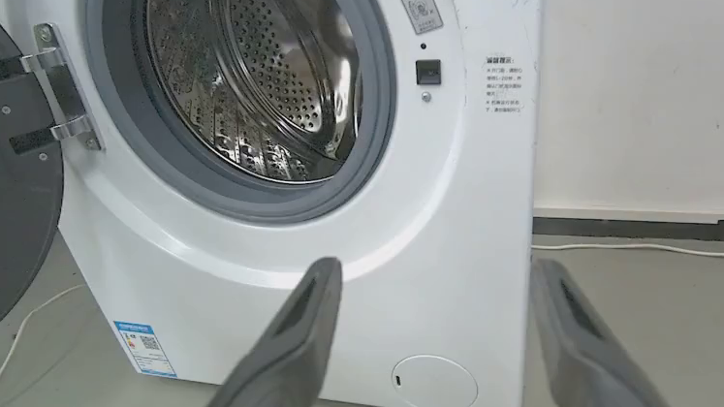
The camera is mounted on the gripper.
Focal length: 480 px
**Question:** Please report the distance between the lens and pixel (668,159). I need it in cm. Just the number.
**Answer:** 86.2

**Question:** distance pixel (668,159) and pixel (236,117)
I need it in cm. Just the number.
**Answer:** 79.3

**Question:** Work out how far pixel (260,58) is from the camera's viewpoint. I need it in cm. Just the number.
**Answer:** 86.7

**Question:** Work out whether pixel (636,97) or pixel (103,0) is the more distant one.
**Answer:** pixel (636,97)

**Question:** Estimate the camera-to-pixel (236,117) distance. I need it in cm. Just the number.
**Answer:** 79.8

